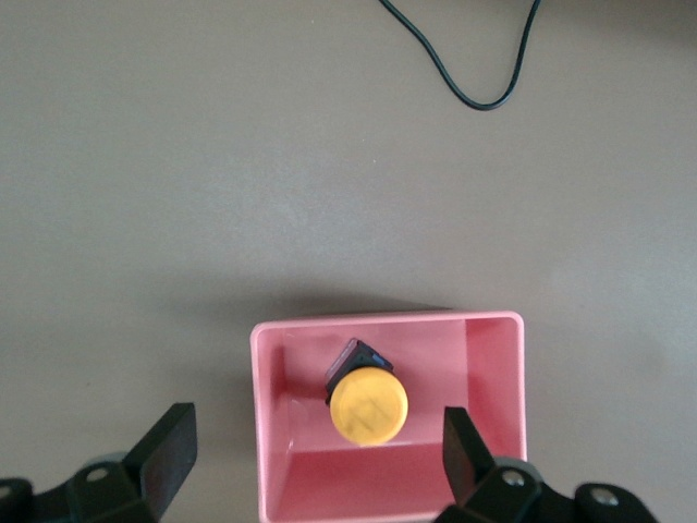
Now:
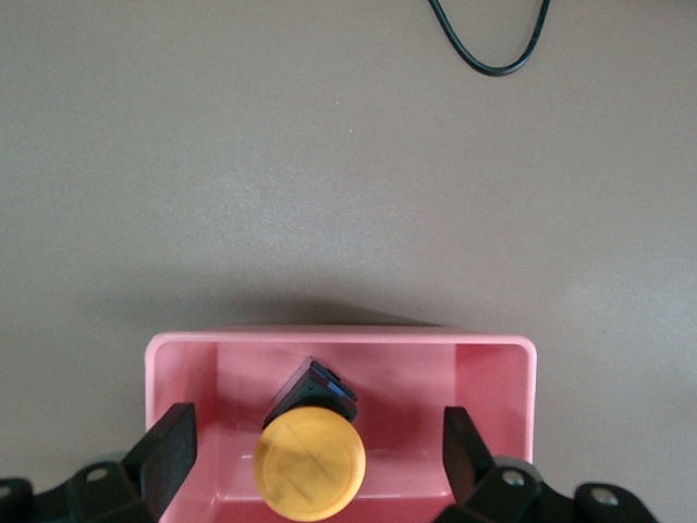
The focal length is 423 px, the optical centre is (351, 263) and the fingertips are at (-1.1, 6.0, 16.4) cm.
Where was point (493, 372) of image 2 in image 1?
[493, 340]
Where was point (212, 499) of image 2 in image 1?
[287, 450]
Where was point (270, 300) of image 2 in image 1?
[321, 296]
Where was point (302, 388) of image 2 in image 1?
[354, 359]
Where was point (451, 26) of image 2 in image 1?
[447, 73]
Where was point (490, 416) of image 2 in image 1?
[493, 374]
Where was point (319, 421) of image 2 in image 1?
[374, 376]
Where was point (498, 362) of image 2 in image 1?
[496, 332]
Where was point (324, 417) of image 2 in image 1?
[377, 373]
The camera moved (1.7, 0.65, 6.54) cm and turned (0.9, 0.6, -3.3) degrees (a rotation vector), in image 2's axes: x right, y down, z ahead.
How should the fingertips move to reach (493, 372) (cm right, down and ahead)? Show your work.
Match in image 1: (493, 340)
Lens distortion: small
Without the rotation = (493, 340) rotated by (-0.9, -0.6, 3.3) degrees = (484, 355)
Shift in y = 355 - 372 = -17 px
Pixels from centre = 355 - 263 = 92 px
Depth = (focal length * move down - pixels from centre * move ahead) / shift = (423 * 0.65 - 92 * 6.54) / (-17) = (274.95 - 601.68) / (-17) = -326.73 / (-17) = 19.2 cm
Right of the camera = (x - centre x) * depth / focal length = (493 - 351) * 19.2 / 423 = 6.4 cm
Down from the camera = (y - centre y) * depth / focal length = (372 - 263) * 19.2 / 423 = 4.9 cm
From the fingertips = (right, down, depth) - fingertips = (6.4, 4.9, 19.2) - (-1.1, 6.0, 16.4) = (7.5, -1.1, 2.8) cm
Would the fingertips close on that exact spot? no
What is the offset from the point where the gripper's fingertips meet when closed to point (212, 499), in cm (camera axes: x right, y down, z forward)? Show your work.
Match in image 1: (287, 450)
Lens distortion: small
Without the rotation = (287, 450) rotated by (-0.9, -0.6, 3.3) degrees = (271, 454)
Shift in x = 271 - 212 = 59 px
Pixels from centre = 271 - 351 = -80 px
Depth = (focal length * move right - pixels from centre * move ahead) / shift = (423 * 1.7 - (-80) * 6.54) / 59 = (719.1 - (-523.2)) / 59 = 1242.3 / 59 = 21.1 cm
Right of the camera ≈ -7.0 cm
Down from the camera ≈ 12.0 cm
From the fingertips = (right, down, depth) - fingertips = (-7.0, 12.0, 21.1) - (-1.1, 6.0, 16.4) = (-5.9, 6.0, 4.7) cm
Would the fingertips close on that exact spot? no
